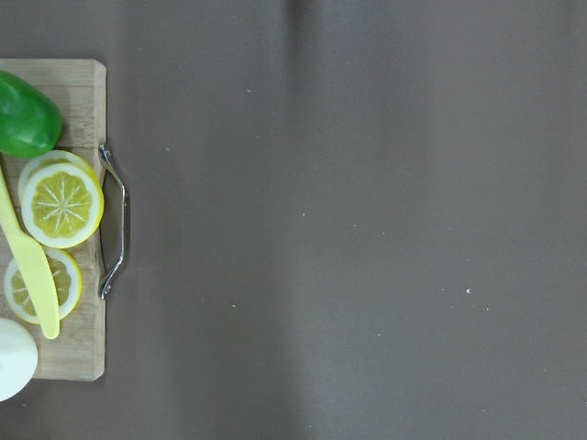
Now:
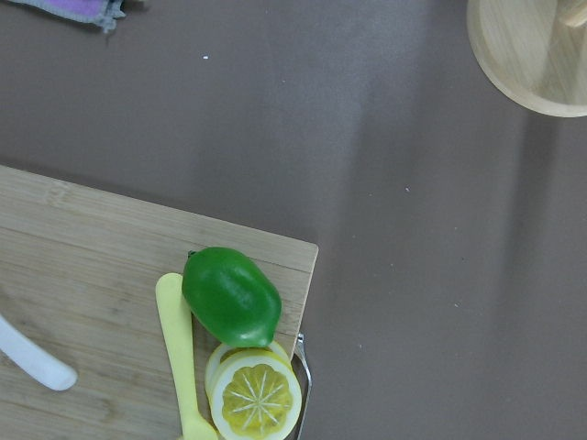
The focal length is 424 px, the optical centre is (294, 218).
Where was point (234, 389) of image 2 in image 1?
[40, 199]
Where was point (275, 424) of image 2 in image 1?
[82, 222]
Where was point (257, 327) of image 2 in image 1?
[22, 128]
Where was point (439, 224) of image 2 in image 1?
[217, 15]
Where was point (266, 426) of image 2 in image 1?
[74, 225]
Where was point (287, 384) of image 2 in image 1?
[83, 184]
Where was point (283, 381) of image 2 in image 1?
[80, 182]
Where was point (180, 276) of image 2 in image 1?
out of view
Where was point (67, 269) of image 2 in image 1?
out of view
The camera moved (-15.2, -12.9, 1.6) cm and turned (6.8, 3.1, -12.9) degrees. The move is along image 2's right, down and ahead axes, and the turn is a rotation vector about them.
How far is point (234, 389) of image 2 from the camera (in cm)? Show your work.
Same point in image 1: (40, 199)
Lens distortion: small
Corrected for the turn = (40, 199) rotated by (-6.8, -3.1, 12.9) degrees = (15, 189)
Shift in x = 15 - 234 = -219 px
Pixels from centre = 15 - 294 = -279 px
Depth = (focal length * move right - pixels from centre * move ahead) / shift = (424 * (-15.2) - (-279) * 1.6) / (-219) = (-6444.8 - (-446.4)) / (-219) = -5998.4 / (-219) = 27.4 cm
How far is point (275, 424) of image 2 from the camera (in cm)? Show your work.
Same point in image 1: (82, 222)
Lens distortion: small
Corrected for the turn = (82, 222) rotated by (-6.8, -3.1, 12.9) degrees = (51, 221)
Shift in x = 51 - 275 = -224 px
Pixels from centre = 51 - 294 = -243 px
Depth = (focal length * move right - pixels from centre * move ahead) / shift = (424 * (-15.2) - (-243) * 1.6) / (-224) = (-6444.8 - (-388.8)) / (-224) = -6056 / (-224) = 27.0 cm
